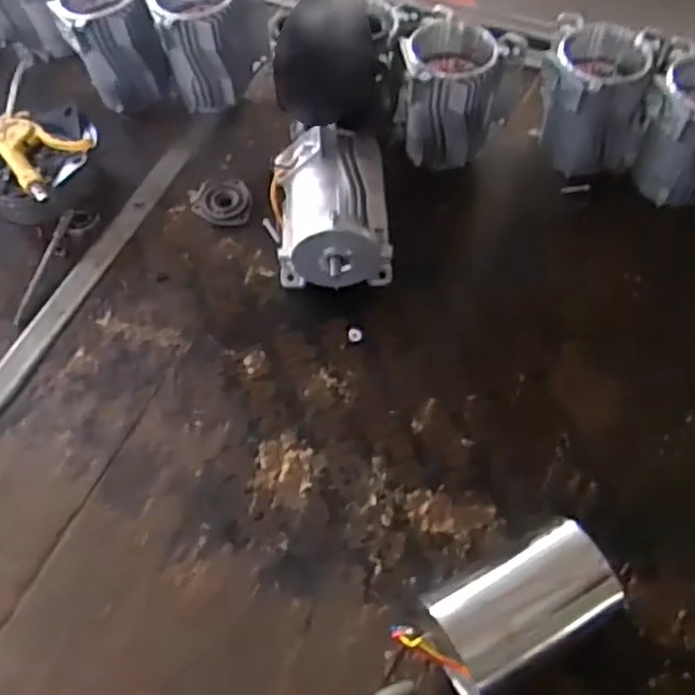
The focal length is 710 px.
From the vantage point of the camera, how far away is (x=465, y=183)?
83.6 cm

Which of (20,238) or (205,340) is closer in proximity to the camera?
(205,340)

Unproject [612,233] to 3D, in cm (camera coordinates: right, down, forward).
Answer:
(31.7, -13.6, 84.6)

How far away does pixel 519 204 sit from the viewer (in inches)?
33.66

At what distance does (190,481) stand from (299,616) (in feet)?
0.53

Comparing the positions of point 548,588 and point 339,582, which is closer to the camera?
point 548,588

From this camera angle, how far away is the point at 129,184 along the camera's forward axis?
851mm

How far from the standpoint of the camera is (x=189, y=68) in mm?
842

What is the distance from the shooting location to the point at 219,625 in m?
0.59

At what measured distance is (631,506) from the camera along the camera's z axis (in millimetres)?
626

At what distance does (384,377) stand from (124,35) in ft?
1.67

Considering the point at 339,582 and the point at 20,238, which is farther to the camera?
the point at 20,238

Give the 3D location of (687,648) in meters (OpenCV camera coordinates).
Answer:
(0.276, 0.244, 0.573)

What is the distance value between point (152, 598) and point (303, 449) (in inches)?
7.20

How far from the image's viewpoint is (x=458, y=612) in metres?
0.50

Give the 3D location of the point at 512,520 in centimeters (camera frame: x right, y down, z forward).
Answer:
(14.6, 15.3, 62.6)

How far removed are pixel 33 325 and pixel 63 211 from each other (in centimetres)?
15.7

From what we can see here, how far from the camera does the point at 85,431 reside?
679 mm

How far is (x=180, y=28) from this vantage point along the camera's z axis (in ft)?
2.62

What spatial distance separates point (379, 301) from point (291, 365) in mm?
115

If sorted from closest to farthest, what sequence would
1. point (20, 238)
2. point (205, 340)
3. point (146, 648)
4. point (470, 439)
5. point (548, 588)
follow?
point (548, 588) → point (146, 648) → point (470, 439) → point (205, 340) → point (20, 238)

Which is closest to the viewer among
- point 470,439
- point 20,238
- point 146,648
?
point 146,648

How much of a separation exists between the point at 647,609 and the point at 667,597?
0.86 inches
